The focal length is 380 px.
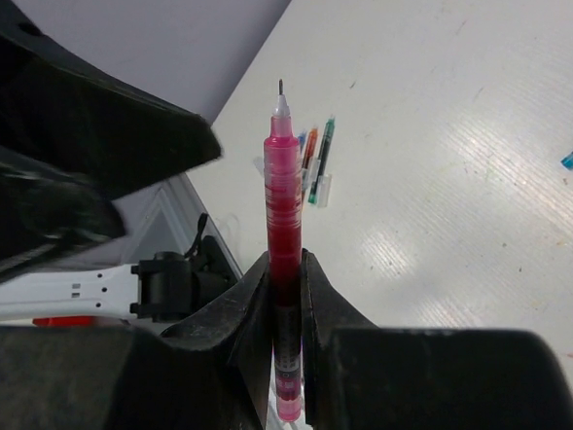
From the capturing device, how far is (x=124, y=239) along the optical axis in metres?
0.831

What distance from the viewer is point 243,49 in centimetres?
66.1

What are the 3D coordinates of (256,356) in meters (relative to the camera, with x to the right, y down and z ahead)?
(-0.007, 0.032, 0.088)

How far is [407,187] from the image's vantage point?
0.427 m

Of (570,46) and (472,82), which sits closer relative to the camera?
(570,46)

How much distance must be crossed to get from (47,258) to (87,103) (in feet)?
0.195

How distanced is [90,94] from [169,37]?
54.2 cm

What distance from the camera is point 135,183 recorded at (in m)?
0.132

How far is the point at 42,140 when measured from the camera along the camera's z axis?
0.137m

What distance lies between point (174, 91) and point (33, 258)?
2.045 feet

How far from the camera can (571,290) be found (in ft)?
1.018

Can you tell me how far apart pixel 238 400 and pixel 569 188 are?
369 millimetres

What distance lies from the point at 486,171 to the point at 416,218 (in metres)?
0.085

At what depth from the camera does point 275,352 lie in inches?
5.11

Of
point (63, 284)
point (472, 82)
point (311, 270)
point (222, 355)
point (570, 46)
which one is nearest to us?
point (222, 355)

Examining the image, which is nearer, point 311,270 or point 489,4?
point 311,270

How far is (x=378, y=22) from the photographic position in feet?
1.611

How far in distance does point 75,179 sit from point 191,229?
62.1 centimetres

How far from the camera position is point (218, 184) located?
660 mm

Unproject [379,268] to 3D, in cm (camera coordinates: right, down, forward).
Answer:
(10.7, 6.1, 43.3)

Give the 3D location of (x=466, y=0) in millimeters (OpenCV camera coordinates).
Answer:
(202, -241, 415)

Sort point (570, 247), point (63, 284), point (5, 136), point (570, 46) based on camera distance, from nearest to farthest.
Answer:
point (5, 136) < point (570, 247) < point (570, 46) < point (63, 284)

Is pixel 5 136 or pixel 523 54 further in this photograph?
pixel 523 54
